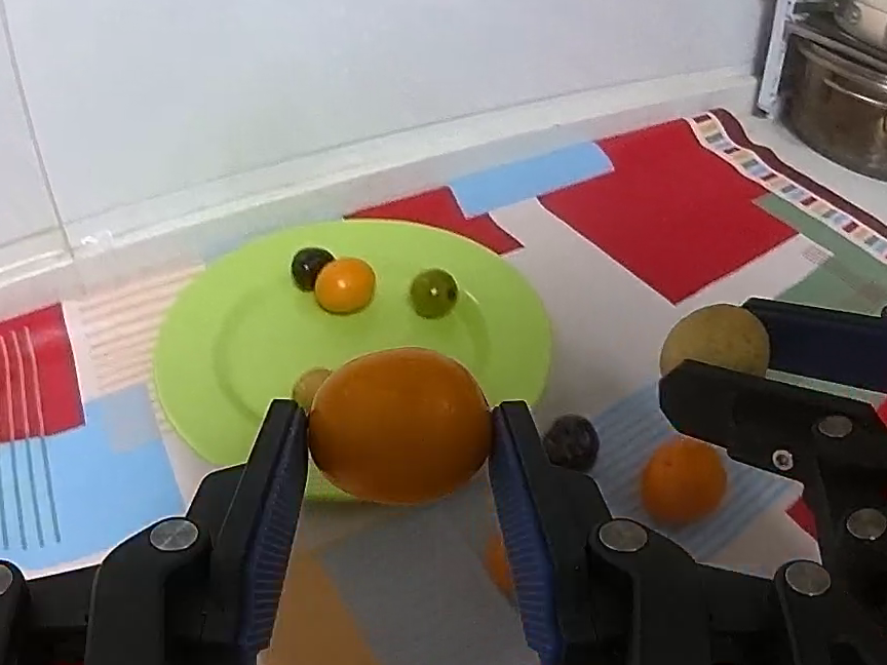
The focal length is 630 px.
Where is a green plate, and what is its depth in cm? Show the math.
Position in the image: (241, 331)
Edge pixels: (153, 368), (534, 291)
Apparent span = √((534 - 153)² + (368 - 291)²) = 389 px
Actual span ≈ 22.1 cm
Distance from the camera = focal length × actual span / apparent span = 630 × 22.1 / 389 = 35.8 cm
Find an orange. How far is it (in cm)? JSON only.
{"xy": [687, 480], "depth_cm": 23.9}
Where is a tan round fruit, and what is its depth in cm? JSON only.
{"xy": [726, 337], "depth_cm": 13.7}
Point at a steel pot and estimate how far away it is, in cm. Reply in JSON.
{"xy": [852, 114], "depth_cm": 51.2}
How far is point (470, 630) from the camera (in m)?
0.220
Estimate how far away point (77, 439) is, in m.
0.300
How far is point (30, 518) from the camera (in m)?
0.254
